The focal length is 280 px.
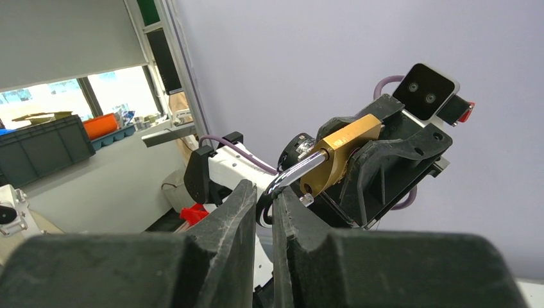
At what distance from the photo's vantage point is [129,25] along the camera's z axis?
9.423 feet

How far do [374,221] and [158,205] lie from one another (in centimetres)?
289.2

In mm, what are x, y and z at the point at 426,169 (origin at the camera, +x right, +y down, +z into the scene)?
(125, 14, 219)

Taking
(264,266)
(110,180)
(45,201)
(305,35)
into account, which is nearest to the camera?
(264,266)

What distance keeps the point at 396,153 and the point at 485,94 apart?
1.609ft

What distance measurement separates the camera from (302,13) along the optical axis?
58.0 centimetres

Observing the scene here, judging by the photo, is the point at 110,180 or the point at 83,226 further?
the point at 110,180

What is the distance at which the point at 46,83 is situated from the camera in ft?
7.26

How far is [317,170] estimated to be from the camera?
157 mm

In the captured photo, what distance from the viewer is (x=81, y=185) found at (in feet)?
7.08

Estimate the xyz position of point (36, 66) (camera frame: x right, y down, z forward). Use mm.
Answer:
(-1835, -679, 2154)

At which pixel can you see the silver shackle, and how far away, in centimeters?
[298, 172], 14.1 centimeters

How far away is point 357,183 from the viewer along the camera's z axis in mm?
159

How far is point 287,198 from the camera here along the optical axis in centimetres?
11.3

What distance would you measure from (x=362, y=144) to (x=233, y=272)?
0.368ft

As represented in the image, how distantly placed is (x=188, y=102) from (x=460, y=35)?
25.66 inches

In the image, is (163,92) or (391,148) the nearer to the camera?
(391,148)

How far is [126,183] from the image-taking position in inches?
98.15
